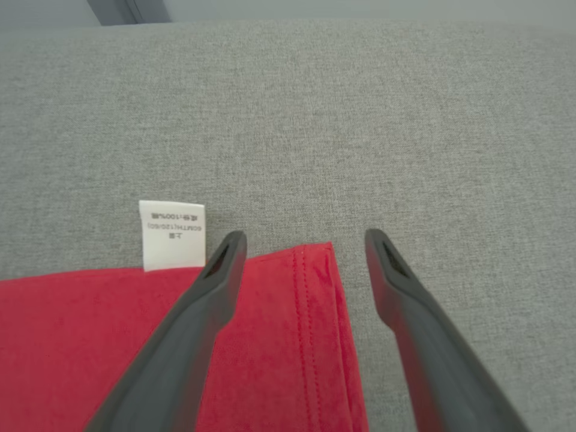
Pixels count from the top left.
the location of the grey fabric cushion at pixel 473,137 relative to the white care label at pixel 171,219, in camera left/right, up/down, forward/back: 16.1 centimetres to the right, 4.9 centimetres up and 4.8 centimetres forward
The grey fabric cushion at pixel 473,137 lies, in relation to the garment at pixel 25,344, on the right side of it in the image.
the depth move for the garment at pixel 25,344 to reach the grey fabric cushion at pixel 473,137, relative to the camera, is farther
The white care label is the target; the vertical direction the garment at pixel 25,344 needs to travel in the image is up.
